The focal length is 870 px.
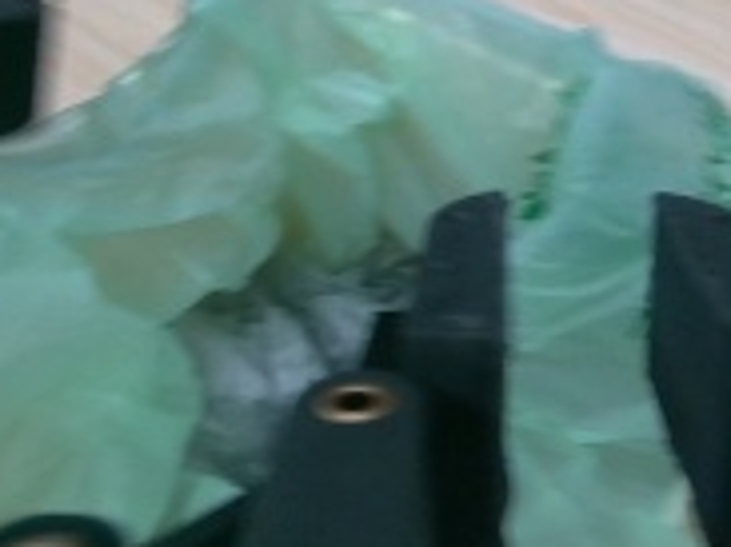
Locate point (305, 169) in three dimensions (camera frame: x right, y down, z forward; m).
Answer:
(-0.014, -0.025, 0.213)

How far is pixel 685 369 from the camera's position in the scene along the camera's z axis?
0.276 ft

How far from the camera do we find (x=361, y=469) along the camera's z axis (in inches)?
2.54

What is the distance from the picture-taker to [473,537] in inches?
2.99

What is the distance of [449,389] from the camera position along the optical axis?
7.5cm

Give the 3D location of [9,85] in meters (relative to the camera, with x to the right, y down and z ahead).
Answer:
(-0.043, -0.023, 0.112)

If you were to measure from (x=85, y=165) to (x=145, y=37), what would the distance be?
0.261 m

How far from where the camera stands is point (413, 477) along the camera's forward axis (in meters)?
0.063

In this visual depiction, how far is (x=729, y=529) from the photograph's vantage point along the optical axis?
0.077m

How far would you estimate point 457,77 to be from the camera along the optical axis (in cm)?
19.6

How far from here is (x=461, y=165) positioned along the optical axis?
204 mm

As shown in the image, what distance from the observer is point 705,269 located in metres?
0.082

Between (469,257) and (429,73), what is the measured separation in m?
0.118

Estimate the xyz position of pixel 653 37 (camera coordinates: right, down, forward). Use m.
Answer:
(0.124, -0.102, 0.355)

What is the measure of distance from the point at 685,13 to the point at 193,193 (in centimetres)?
25.2

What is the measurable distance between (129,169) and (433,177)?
6.9 cm
